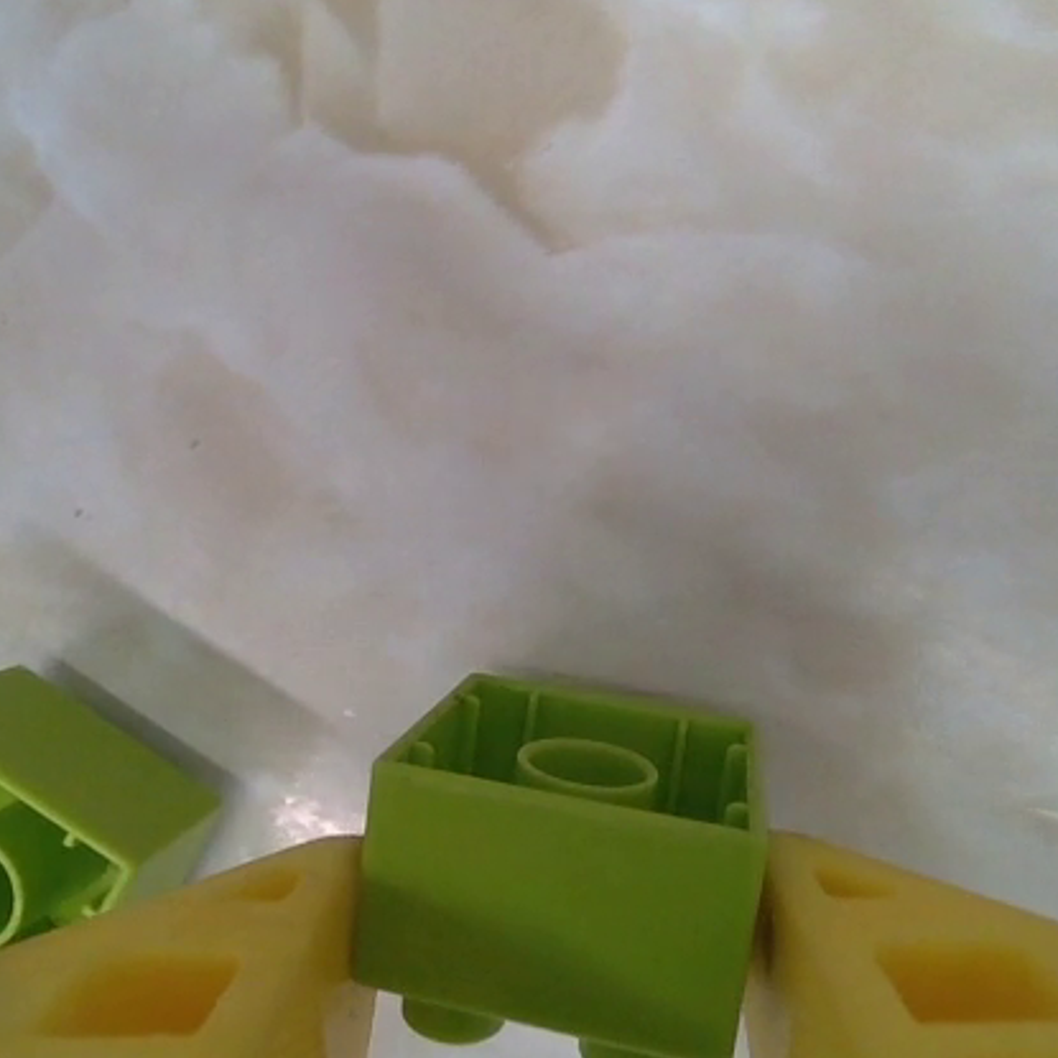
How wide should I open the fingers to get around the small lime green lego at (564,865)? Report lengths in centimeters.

3.1 centimeters

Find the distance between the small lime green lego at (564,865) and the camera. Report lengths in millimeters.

80 millimeters

